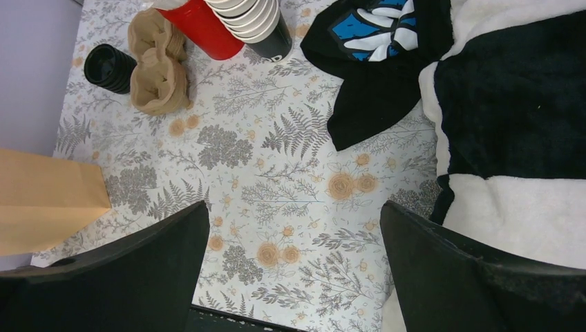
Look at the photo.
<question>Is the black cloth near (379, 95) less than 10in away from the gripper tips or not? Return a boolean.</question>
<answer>false</answer>
